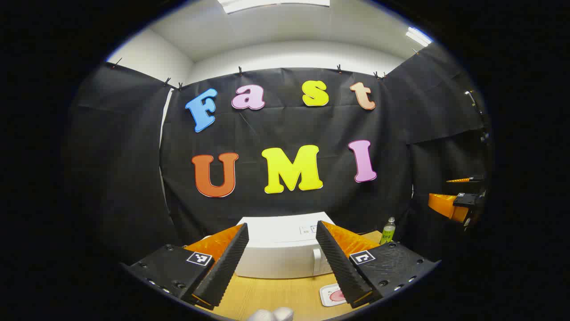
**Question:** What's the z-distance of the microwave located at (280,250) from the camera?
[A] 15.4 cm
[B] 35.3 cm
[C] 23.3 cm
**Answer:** B

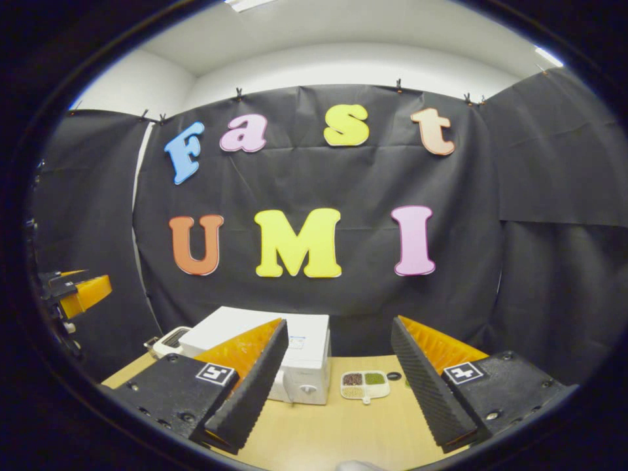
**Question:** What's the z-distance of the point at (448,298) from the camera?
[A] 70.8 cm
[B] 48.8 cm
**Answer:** A

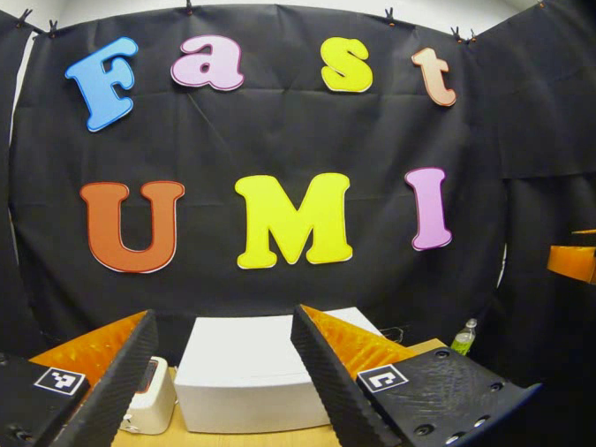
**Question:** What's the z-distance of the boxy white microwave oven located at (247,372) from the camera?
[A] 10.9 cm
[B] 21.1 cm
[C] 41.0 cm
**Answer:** C

